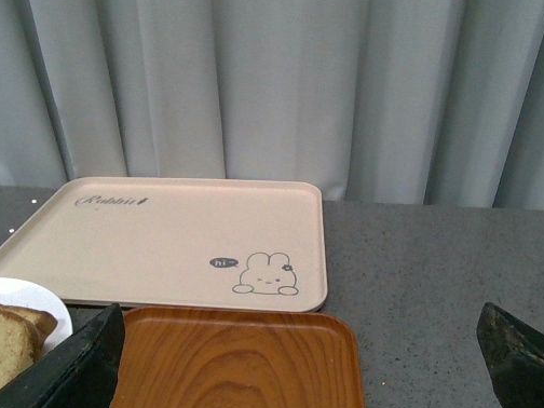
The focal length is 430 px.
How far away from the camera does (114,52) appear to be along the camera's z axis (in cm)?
56.1

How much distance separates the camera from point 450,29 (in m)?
0.517

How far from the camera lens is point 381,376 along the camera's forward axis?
36.1cm

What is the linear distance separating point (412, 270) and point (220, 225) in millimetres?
240

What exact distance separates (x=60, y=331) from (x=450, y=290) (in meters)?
0.383

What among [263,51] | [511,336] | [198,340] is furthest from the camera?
[263,51]

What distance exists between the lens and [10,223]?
1.832ft

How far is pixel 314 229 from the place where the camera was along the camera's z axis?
546 mm

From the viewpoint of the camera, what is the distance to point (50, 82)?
1.828 ft

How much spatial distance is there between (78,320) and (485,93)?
1.799ft

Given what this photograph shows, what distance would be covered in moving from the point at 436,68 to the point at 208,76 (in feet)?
0.933

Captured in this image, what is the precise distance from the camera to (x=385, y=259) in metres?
0.502

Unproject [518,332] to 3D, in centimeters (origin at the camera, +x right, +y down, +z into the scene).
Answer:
(4.9, 2.6, 8.6)

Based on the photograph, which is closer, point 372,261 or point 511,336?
point 511,336

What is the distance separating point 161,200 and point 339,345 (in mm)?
340

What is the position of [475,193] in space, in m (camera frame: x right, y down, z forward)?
(0.291, -0.014, 0.623)

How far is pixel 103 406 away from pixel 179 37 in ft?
1.662

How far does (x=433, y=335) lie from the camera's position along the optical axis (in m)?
0.402

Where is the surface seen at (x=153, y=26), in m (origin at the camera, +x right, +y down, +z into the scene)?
(-0.142, -0.213, 0.515)

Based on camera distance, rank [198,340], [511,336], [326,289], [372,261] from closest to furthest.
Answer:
[511,336] < [198,340] < [326,289] < [372,261]

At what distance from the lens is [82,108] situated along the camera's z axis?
0.577m

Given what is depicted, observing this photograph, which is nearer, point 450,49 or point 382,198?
point 450,49
